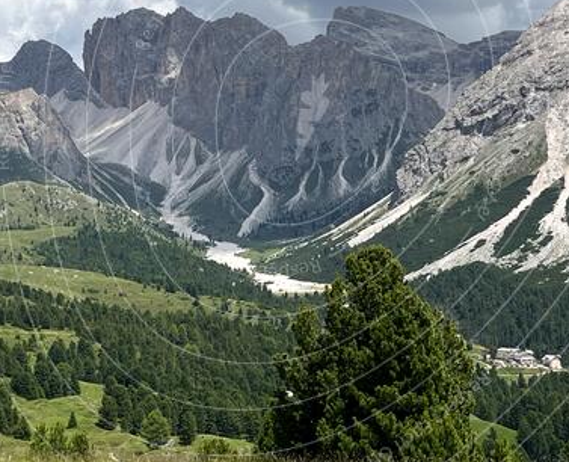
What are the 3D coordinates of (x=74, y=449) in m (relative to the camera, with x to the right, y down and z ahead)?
(-7.86, 8.18, 37.05)

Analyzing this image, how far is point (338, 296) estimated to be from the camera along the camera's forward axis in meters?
36.8

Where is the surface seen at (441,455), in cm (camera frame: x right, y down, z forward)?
(546, 776, 3380)

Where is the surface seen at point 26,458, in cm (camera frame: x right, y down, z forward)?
(-690, 607, 2646)

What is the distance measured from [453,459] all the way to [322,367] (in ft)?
21.7

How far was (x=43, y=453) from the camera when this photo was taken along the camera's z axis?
99.1 ft

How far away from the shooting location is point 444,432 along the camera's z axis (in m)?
34.4

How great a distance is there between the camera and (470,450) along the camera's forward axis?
38388mm

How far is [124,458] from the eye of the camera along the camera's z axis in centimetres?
2988

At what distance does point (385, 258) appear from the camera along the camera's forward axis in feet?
118

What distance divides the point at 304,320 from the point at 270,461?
955cm

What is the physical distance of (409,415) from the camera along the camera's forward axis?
34864 mm

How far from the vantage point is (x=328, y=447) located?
116 ft

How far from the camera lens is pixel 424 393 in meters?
35.0
